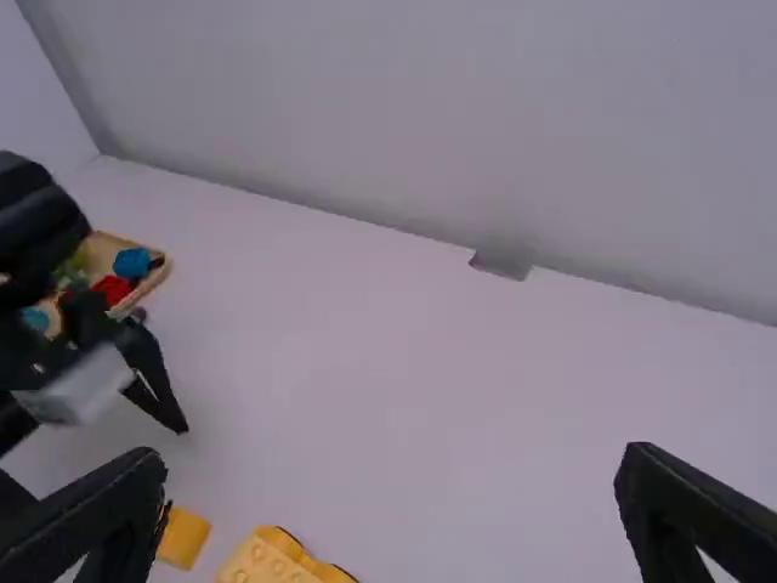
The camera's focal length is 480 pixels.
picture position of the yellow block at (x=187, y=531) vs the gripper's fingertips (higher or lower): lower
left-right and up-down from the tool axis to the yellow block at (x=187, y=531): left 14.5 centimetres; down 22.3 centimetres
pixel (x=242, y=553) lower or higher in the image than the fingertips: lower
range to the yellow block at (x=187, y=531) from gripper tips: 30.9 centimetres
